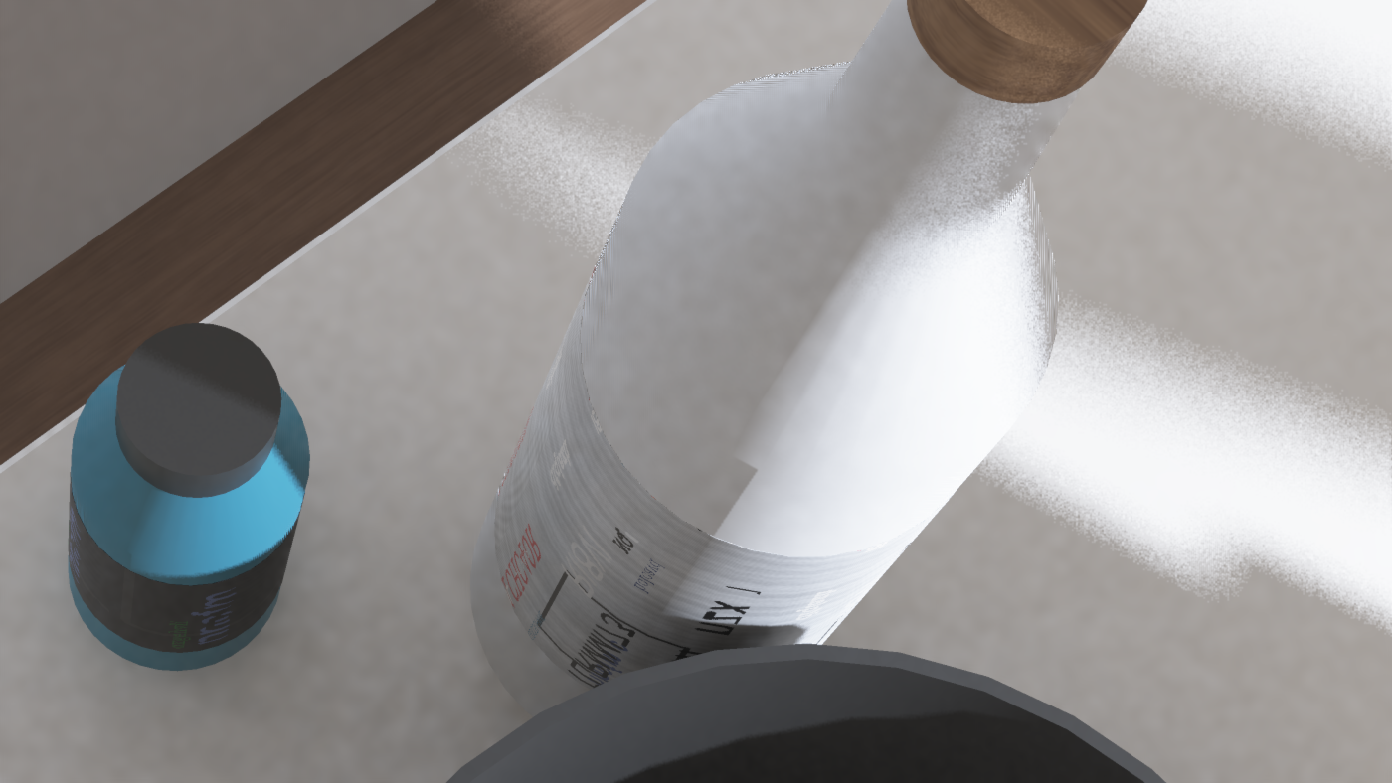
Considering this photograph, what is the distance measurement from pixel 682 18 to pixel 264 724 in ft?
0.657

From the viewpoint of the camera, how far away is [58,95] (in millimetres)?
1239

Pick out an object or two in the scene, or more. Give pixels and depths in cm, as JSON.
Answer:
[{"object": "bottle", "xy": [185, 498], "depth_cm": 57.1}]

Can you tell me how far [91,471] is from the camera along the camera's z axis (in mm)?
581

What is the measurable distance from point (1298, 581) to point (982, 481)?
0.078 metres

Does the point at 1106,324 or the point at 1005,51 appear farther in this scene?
the point at 1106,324

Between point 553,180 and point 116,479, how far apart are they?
16.9cm

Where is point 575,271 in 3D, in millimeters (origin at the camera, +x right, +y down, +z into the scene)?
(-28, -28, 704)

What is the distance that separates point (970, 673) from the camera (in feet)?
1.857

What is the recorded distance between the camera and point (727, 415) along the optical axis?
490mm

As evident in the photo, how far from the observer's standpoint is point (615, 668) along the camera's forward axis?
0.610m

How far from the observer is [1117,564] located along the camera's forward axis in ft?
2.315

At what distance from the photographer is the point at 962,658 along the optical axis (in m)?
0.690

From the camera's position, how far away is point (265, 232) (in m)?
1.430

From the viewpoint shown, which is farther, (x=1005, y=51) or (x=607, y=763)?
(x=607, y=763)

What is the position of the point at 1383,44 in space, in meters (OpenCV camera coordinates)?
(0.173, -0.087, 0.770)

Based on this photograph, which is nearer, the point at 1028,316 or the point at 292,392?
the point at 1028,316

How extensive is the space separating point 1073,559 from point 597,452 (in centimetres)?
19.8
